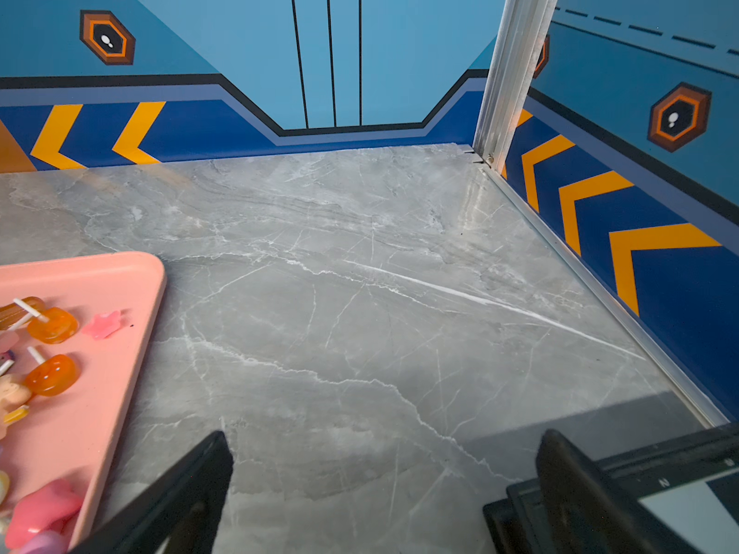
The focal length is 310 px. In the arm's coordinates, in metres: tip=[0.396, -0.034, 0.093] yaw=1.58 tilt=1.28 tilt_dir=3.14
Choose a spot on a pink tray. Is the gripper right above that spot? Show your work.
Pink tray: pixel (62, 441)
Going straight down, the gripper lands at: (378, 513)
Error right in the image ≈ -0.168 m
Error up in the image ≈ 0.025 m
Image right, in the arm's axes = (cos(yaw), sin(yaw)) = (cos(1.58), sin(1.58)) = (-0.009, 1.000)
Image up, in the arm's axes = (-sin(yaw), cos(yaw)) = (-1.000, -0.009)
Move = error right · image right + error up · image up = -0.168 · (-0.009, 1.000) + 0.025 · (-1.000, -0.009) = (-0.023, -0.168) m
Target = tip + move = (0.396, -0.034) + (-0.023, -0.168) = (0.373, -0.202) m
Distance to move = √((-0.023)² + (-0.168)²) = 0.170 m
Lined up (within 0.02 m)? 0.170 ≥ 0.02, so no
